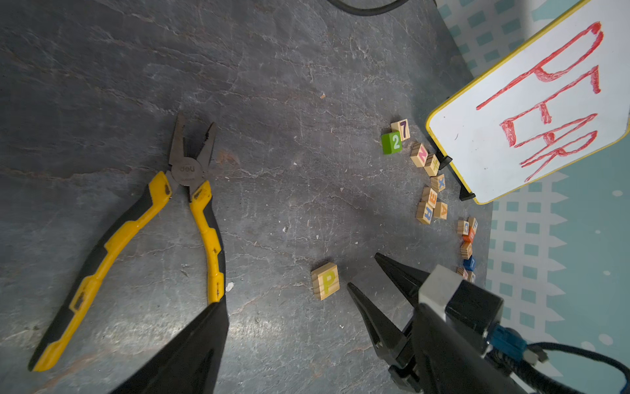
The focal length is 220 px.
Identify whether the block located at x=441, y=210 is left or right of the gripper in the image.
Right.
In the approach direction, what's the distance between the fingertips and the block located at x=441, y=210? A rough figure will do.
317 millimeters.
